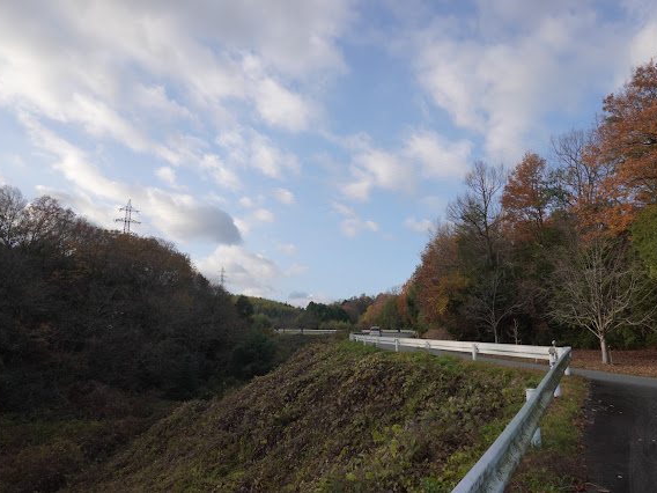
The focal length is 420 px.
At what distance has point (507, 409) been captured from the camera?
7398mm

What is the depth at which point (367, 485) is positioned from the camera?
5.93 metres

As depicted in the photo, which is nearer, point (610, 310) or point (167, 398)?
point (610, 310)

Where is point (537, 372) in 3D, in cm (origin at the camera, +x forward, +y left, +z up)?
(1006, -508, -305)

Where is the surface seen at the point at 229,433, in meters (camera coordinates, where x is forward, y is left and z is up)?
(14.48, 3.40, -6.45)

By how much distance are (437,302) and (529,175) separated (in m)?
13.1

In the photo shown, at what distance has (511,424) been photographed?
11.7 ft

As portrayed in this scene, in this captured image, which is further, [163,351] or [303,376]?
[163,351]

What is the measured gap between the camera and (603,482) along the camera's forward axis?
433 centimetres

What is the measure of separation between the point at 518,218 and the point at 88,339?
115 ft

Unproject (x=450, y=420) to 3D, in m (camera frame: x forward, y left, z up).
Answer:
(7.18, -2.11, -3.01)

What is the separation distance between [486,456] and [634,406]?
7.27 metres

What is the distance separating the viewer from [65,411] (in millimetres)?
26748

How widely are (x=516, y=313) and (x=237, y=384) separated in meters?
24.1

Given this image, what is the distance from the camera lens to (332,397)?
510 inches

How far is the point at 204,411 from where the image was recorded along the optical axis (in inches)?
839

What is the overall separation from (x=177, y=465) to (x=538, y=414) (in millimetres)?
13573

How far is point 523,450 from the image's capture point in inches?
147

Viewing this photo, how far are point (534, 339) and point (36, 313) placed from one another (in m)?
35.1

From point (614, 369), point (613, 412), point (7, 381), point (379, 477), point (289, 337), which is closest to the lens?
point (379, 477)

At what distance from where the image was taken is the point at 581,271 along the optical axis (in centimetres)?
2224

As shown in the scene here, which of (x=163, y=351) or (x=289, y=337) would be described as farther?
(x=289, y=337)

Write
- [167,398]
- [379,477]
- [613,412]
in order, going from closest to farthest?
[379,477], [613,412], [167,398]
